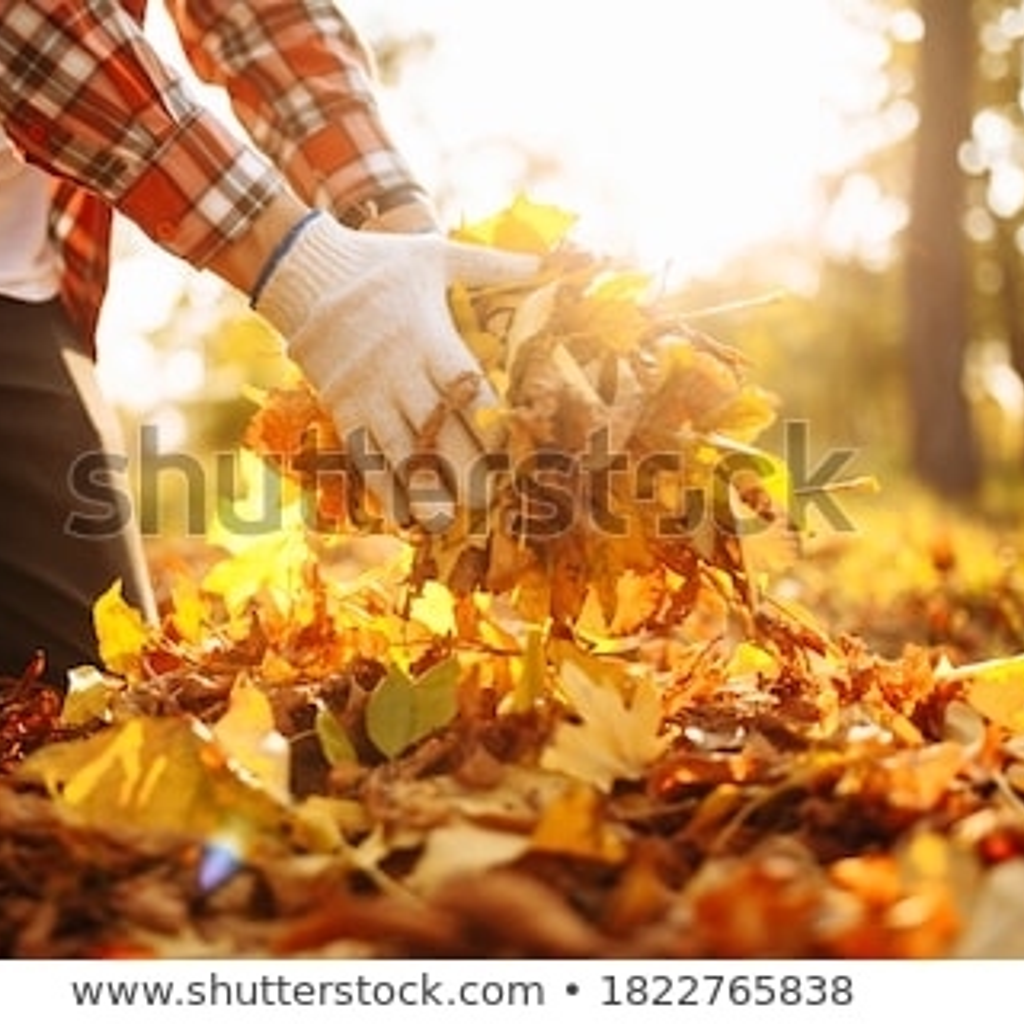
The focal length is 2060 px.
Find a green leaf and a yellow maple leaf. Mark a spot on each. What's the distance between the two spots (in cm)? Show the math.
Green leaf: pixel (411, 708), depth ≈ 115.2 cm
Yellow maple leaf: pixel (606, 724), depth ≈ 110.0 cm
Gap in the image plane ≈ 10.6 cm
Depth gap = 115.2 − 110.0 = 5.2 cm
Distance = √(gap in the image plane² + depth gap²) = √(10.6² + 5.2²) = 11.8 cm
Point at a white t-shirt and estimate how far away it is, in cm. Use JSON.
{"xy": [1, 219], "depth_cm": 151.1}
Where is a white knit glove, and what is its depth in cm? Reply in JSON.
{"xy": [392, 356], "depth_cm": 122.9}
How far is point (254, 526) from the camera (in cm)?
141.3
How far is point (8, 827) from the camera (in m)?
1.042
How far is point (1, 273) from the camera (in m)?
1.502
